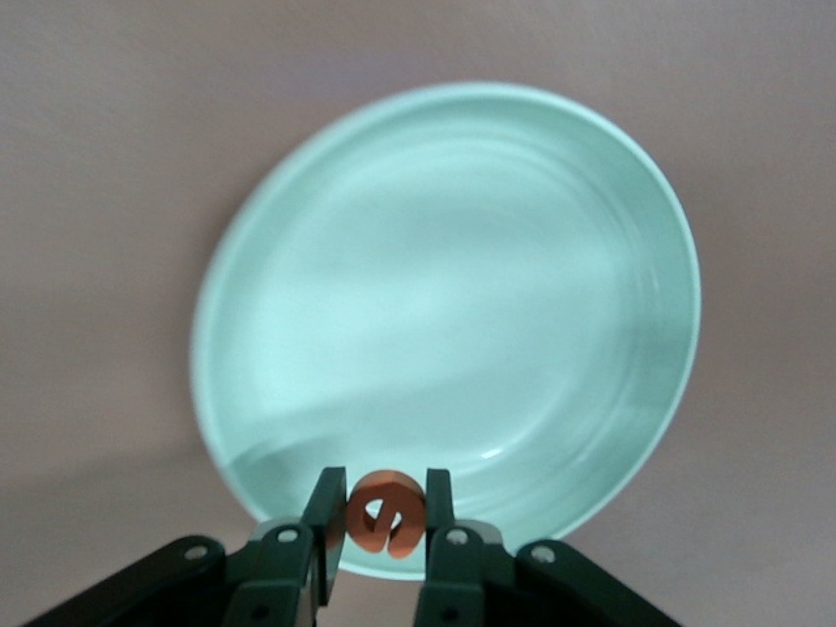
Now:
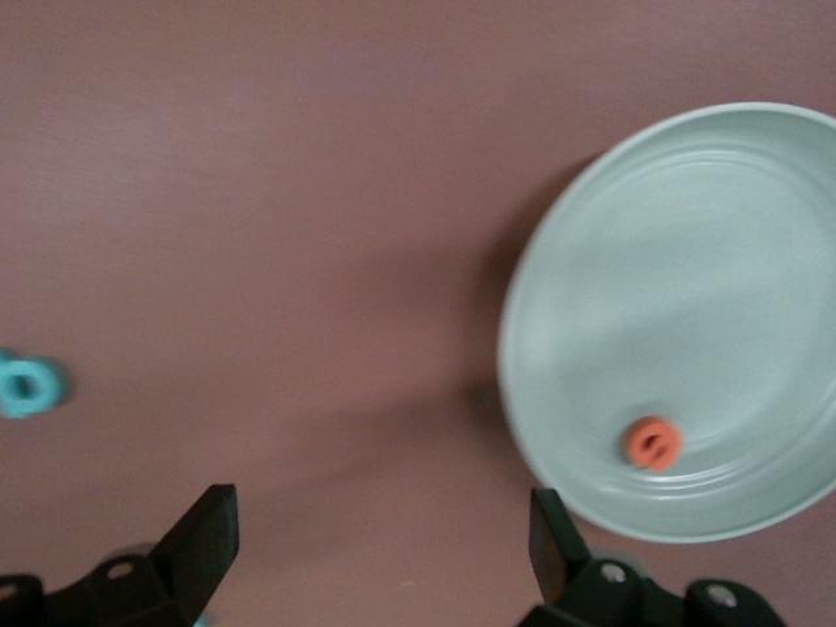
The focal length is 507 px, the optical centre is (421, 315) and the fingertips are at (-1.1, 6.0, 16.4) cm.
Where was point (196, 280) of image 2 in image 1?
out of view
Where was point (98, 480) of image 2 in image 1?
out of view
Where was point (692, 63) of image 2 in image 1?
[468, 28]
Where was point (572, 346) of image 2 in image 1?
[318, 364]
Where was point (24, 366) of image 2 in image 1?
out of view
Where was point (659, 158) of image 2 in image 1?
[423, 142]
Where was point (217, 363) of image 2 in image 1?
out of view
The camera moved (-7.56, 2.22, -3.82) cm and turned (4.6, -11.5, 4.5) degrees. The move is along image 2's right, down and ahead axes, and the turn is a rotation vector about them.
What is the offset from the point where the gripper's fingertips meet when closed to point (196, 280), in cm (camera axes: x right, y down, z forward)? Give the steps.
Same point in image 1: out of view, so can't triangulate
Depth by eye ≈ 22.0 cm
Right of the camera = (x - centre x) × depth / focal length = (196 - 421) × 22.0 / 507 = -9.8 cm
Down from the camera = (y - centre y) × depth / focal length = (280 - 315) × 22.0 / 507 = -1.5 cm
From the fingertips = (right, down, depth) - fingertips = (-9.8, -1.5, 22.0) - (-1.1, 6.0, 16.4) = (-8.7, -7.5, 5.6) cm
Between the fingers? no
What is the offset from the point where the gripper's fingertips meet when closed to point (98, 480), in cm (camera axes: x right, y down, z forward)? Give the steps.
Same point in image 1: out of view, so can't triangulate
Depth by eye ≈ 23.6 cm
Right of the camera ≈ -15.2 cm
Down from the camera ≈ 7.8 cm
From the fingertips = (right, down, depth) - fingertips = (-15.2, 7.8, 23.6) - (-1.1, 6.0, 16.4) = (-14.1, 1.8, 7.2) cm
Between the fingers? no
